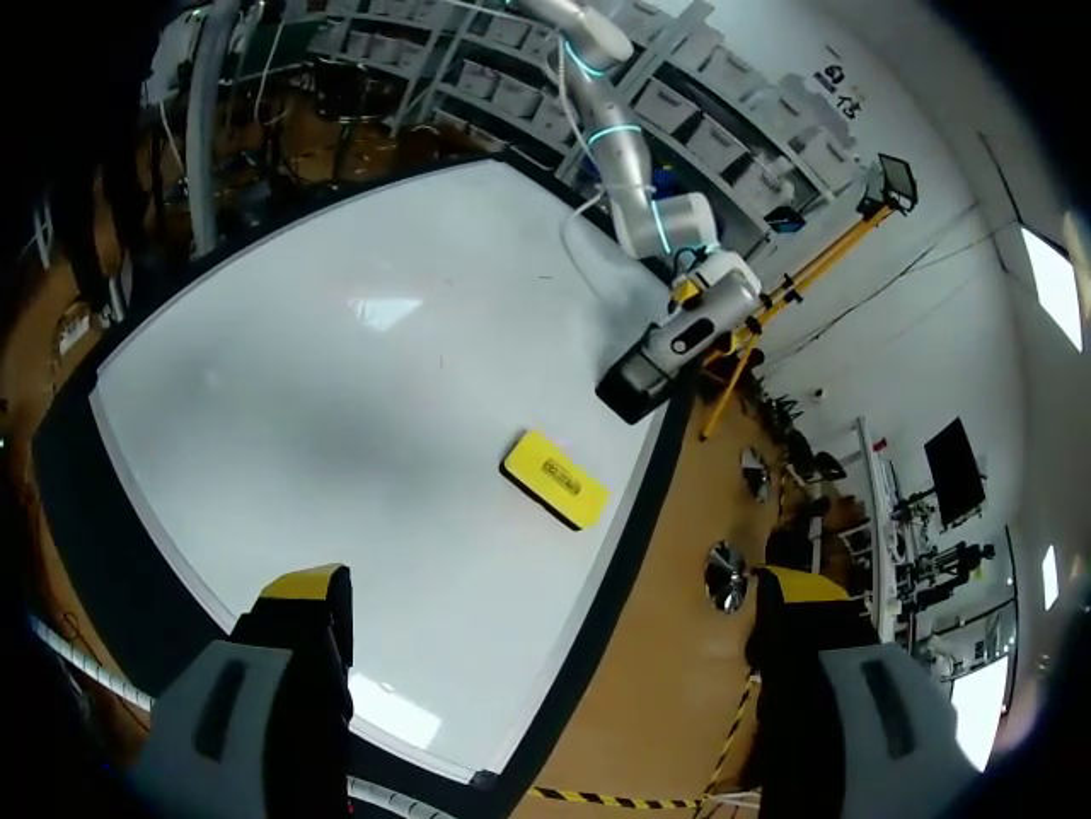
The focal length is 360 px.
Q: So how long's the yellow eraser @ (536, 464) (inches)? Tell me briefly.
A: The length of the yellow eraser @ (536, 464) is about 4.3 inches.
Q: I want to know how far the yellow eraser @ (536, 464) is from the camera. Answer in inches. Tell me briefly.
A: Relative to the camera, the yellow eraser @ (536, 464) sits at a depth of 13.6 inches.
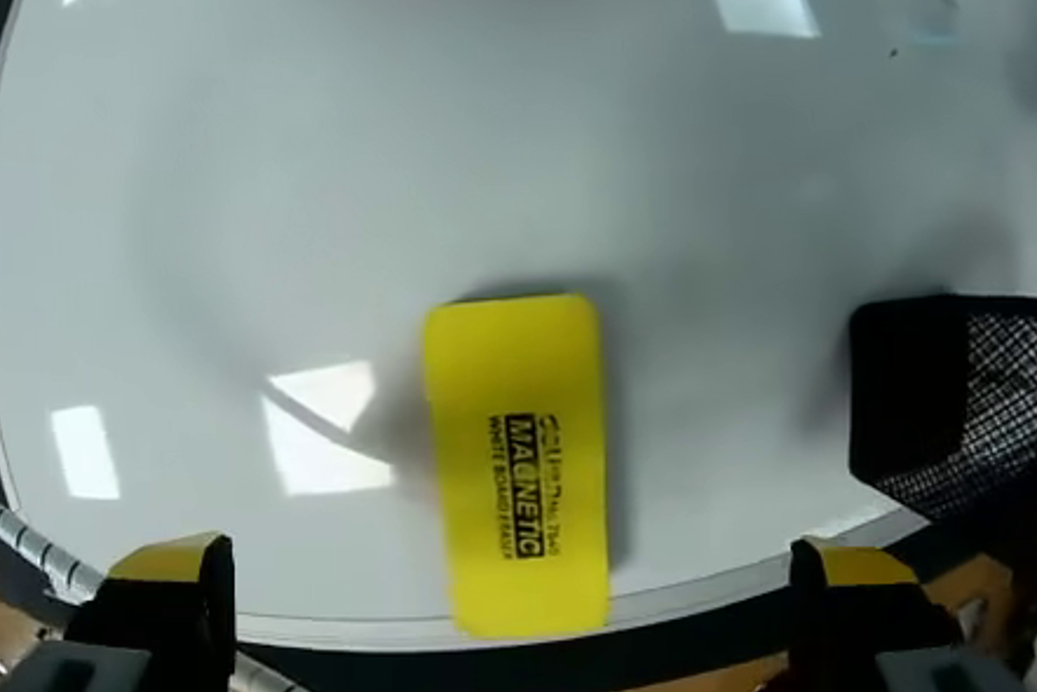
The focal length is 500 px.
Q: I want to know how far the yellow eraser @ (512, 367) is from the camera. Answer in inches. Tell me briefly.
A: Relative to the camera, the yellow eraser @ (512, 367) sits at a depth of 5.3 inches.
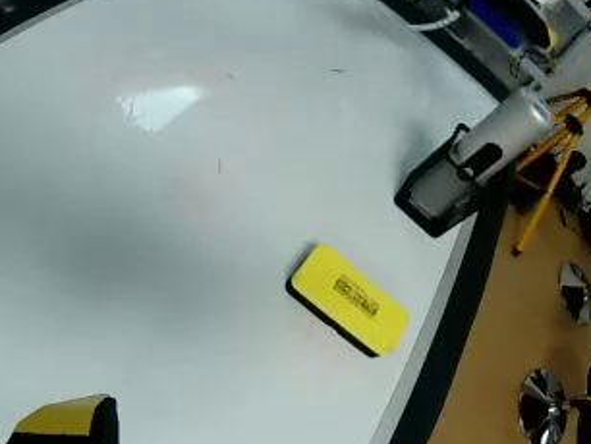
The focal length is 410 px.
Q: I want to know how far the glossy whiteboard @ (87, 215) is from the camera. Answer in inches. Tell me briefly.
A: Relative to the camera, the glossy whiteboard @ (87, 215) sits at a depth of 11.3 inches.
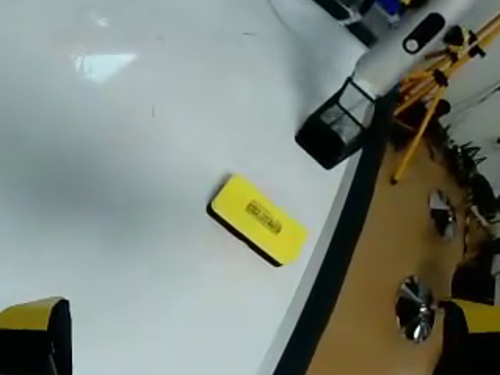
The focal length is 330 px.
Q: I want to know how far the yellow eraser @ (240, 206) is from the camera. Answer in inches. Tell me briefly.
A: Relative to the camera, the yellow eraser @ (240, 206) sits at a depth of 13.6 inches.
